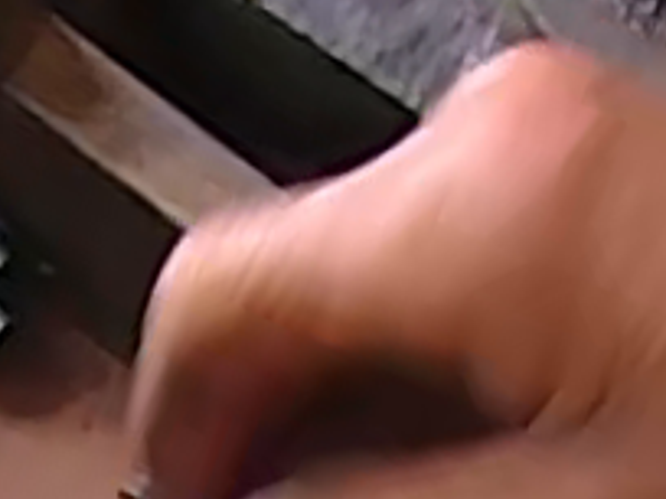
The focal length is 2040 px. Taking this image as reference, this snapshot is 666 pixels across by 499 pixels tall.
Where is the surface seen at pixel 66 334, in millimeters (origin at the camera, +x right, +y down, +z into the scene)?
(-50, 16, 384)

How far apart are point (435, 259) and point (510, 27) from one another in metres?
0.147

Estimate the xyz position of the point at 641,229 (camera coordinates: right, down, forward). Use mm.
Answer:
(36, -2, 239)

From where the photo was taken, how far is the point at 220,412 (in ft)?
0.888

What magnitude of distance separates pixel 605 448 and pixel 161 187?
117mm

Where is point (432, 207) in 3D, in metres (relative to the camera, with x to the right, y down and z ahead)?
(0.012, -0.005, 0.242)

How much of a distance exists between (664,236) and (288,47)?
163mm

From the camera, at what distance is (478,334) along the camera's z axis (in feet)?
0.796

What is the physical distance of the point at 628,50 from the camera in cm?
37.2

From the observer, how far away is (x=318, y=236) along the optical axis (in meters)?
0.250

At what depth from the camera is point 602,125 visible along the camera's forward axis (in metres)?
0.244

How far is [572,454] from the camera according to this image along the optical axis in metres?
0.249

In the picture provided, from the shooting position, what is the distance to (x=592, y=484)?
0.248 m

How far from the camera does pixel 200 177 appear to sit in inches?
13.37

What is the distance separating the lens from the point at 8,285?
15.08 inches
